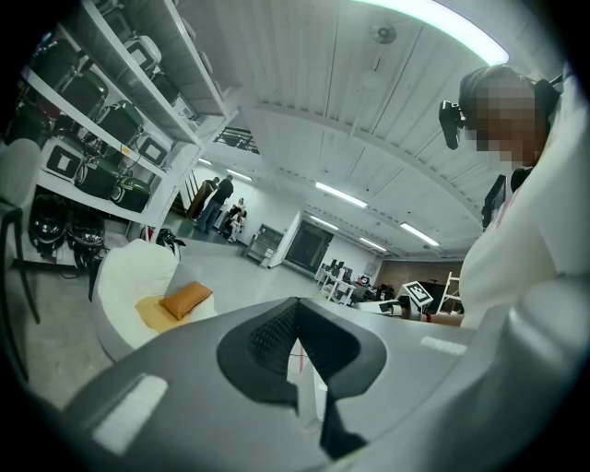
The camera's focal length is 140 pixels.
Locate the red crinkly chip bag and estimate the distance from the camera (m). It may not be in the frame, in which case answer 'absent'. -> absent
Taking depth into account, what's the distance between pixel (342,230) and pixel (368,138)? Round it. Tell me briefly. -> Straight line: 3.6 m.
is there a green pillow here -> Nope
i need the depth for pixel (349,156)
Round it. Tell me briefly. -> The camera is 2.2 m from pixel (349,156).
